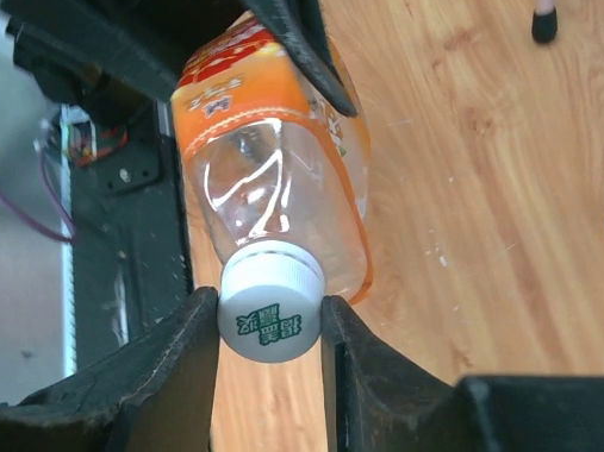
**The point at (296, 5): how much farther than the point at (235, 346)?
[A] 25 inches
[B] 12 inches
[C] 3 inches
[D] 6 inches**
[C]

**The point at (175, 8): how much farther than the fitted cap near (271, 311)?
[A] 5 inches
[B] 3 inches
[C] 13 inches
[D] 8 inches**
[B]

